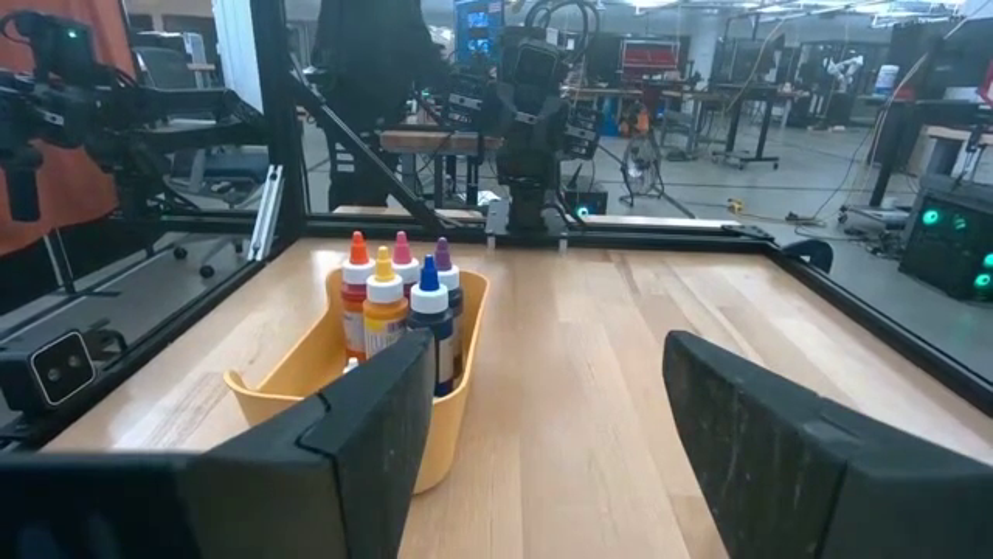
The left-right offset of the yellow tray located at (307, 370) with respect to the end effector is 156 mm to the left.
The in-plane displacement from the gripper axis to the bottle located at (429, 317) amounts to 60 mm to the left and 98 mm down.
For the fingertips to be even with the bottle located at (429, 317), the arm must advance 235 mm.
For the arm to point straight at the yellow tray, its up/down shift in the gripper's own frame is 146 mm down.
